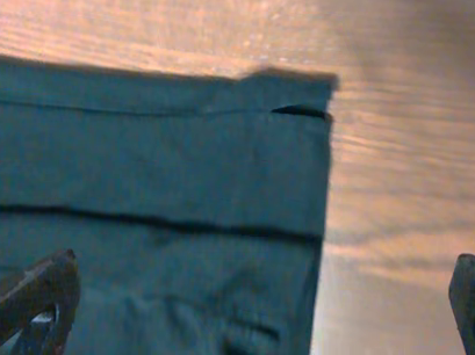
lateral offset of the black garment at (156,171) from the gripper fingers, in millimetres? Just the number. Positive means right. -83
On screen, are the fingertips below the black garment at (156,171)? yes
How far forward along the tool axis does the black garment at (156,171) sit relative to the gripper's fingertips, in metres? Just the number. 0.177
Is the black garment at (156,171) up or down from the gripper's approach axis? down
